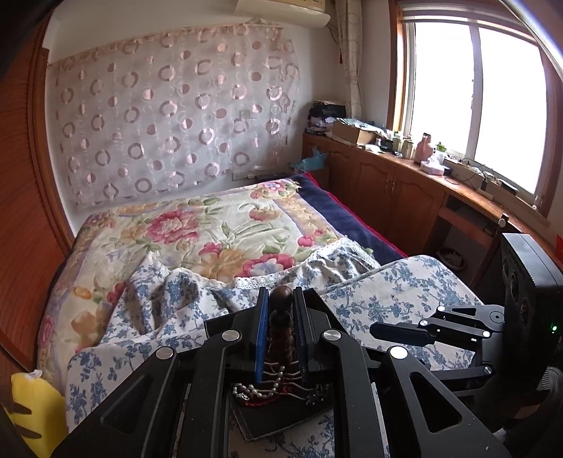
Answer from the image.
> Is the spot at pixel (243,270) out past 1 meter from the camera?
No.
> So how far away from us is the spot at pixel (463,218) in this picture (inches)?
~34.4 inches.
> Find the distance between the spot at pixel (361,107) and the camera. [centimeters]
~168.8 centimeters.
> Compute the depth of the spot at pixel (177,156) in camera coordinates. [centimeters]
~160.6 centimeters.
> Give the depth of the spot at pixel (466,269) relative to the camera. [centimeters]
~111.6 centimeters.
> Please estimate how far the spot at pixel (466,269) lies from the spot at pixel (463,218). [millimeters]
~522 millimeters.
